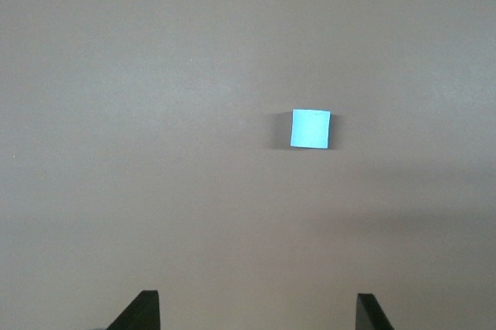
The gripper, to aim squarely at the light blue block @ (309, 123), must move in the image up.
The approach-axis offset between the TCP and the light blue block @ (309, 123) is 38.4 centimeters.
Aligning the TCP with the light blue block @ (309, 123) requires a shift to the right.
